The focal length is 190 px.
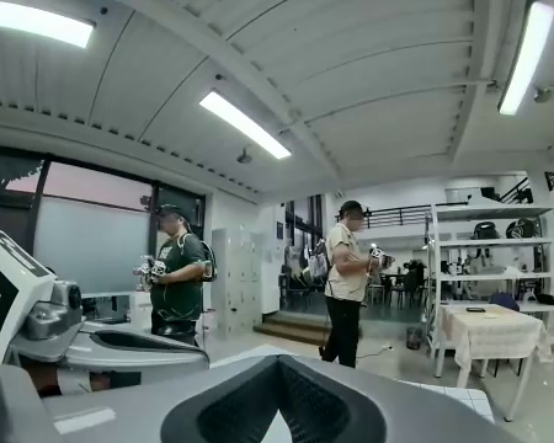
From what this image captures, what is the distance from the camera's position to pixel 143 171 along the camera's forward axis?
2.521 meters

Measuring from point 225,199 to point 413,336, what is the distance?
384.5 cm

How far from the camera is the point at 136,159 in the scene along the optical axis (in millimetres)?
2298

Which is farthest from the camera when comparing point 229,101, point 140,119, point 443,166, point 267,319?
point 267,319

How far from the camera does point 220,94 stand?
1.451 metres

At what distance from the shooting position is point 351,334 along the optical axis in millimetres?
1275

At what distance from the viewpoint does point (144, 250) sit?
247.6 cm

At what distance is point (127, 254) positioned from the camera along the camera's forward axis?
2.262 m

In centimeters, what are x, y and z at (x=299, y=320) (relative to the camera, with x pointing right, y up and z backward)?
(41.0, -174.6, -298.3)

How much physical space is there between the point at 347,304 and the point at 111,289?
294.8 centimetres

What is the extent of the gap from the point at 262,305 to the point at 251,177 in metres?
2.463

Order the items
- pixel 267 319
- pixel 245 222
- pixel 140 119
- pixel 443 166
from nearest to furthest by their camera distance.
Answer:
pixel 140 119
pixel 443 166
pixel 267 319
pixel 245 222

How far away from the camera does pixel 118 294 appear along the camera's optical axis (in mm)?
2004

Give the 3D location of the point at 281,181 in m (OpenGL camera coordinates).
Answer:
(0.084, 0.799, -3.768)

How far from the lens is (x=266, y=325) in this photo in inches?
119.68

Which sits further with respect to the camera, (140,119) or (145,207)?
(145,207)

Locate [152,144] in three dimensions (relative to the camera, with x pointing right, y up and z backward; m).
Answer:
(-1.756, 1.167, -2.398)

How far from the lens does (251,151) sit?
2836mm

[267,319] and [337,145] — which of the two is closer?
[337,145]

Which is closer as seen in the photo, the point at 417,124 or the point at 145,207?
the point at 417,124

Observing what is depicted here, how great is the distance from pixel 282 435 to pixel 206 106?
2029 millimetres

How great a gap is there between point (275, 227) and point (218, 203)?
1712 millimetres

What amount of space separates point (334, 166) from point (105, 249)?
143.18 inches
